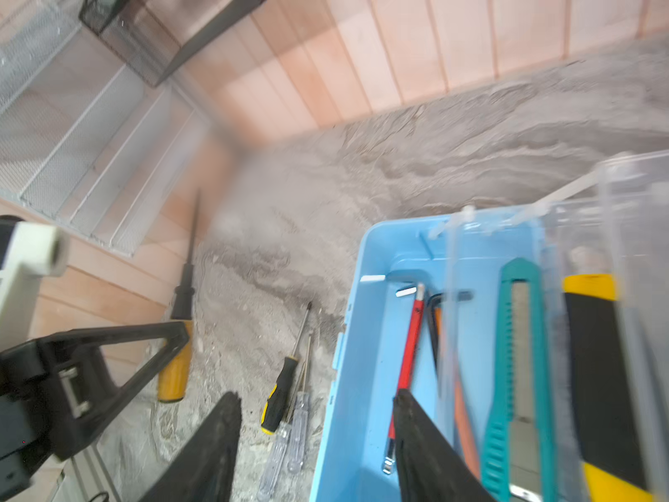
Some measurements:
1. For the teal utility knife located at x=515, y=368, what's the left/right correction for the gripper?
13.1 cm right.
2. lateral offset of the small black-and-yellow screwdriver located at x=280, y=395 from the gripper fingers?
3.5 cm left.
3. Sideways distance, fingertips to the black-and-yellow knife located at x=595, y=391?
15.2 cm right.
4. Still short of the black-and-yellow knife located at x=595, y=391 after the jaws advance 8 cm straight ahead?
No.
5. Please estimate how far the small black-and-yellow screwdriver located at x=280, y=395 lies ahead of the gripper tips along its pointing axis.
16.9 cm.
